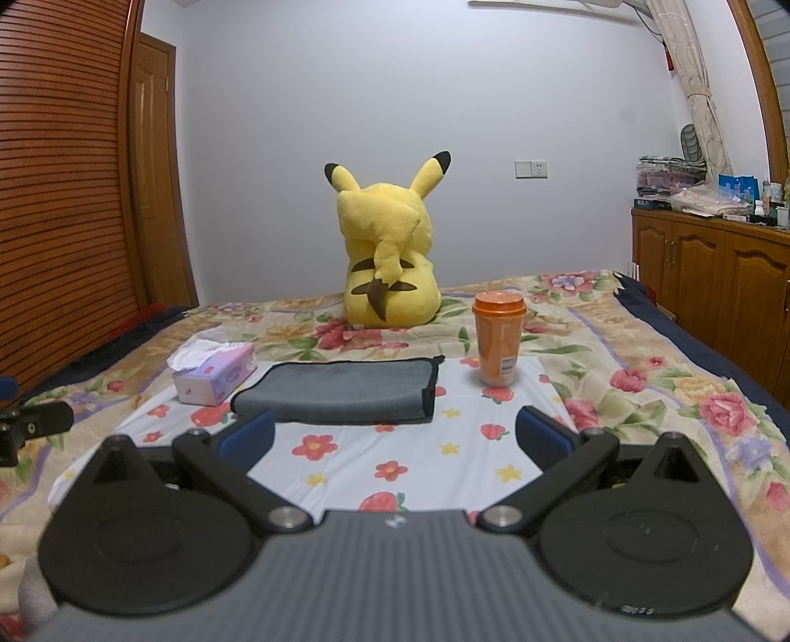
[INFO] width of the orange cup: 6.3 cm
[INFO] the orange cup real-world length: 14.2 cm
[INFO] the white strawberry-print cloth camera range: 38.1 cm
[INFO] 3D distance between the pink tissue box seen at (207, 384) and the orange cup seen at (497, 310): 45.8 cm
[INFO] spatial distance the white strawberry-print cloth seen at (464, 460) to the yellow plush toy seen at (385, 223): 55.9 cm
